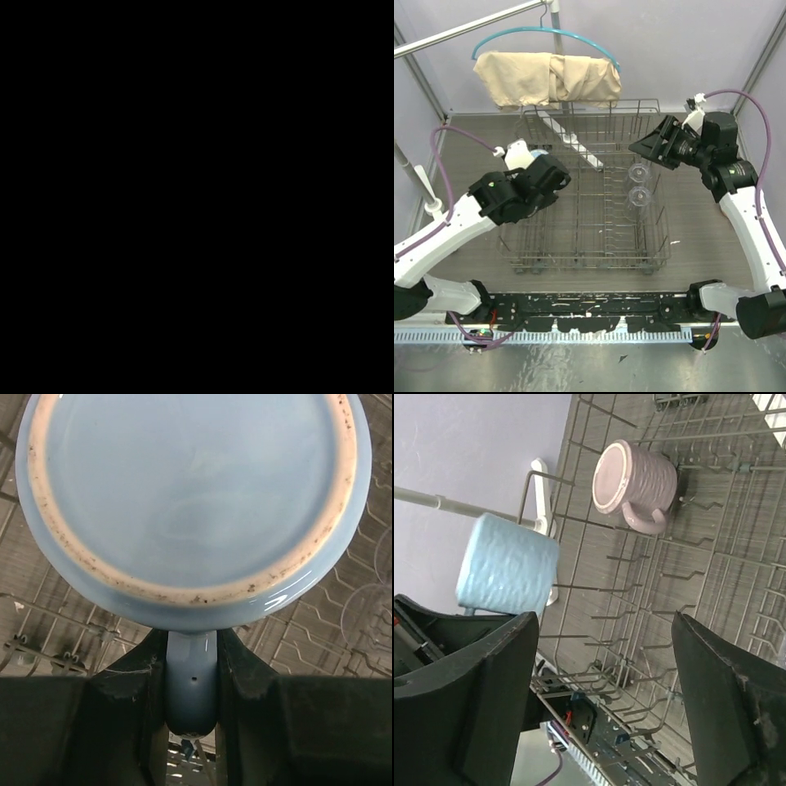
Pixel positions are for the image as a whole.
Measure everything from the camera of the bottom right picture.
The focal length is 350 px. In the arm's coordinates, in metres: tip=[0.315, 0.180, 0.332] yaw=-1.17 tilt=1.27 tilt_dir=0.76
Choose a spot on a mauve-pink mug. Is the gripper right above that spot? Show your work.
Mauve-pink mug: at (631, 482)
Where the gripper would land: (783, 636)
Gap right in the picture ≈ -0.168 m
Gap up in the picture ≈ 0.201 m
Picture right, in the arm's axes = (cos(yaw), sin(yaw)) = (cos(-1.17), sin(-1.17)) = (0.390, -0.921)
Picture up, in the arm's axes = (-sin(yaw), cos(yaw)) = (0.921, 0.390)
Move = gap right × picture right + gap up × picture up = -0.168 × (0.390, -0.921) + 0.201 × (0.921, 0.390) = (0.120, 0.233) m
New position = tip + move = (0.315, 0.180) + (0.120, 0.233) = (0.435, 0.413) m
Length of the move = √(0.120² + 0.233²) = 0.262 m
Lined up (within 0.02 m)? 0.262 ≥ 0.02, so no
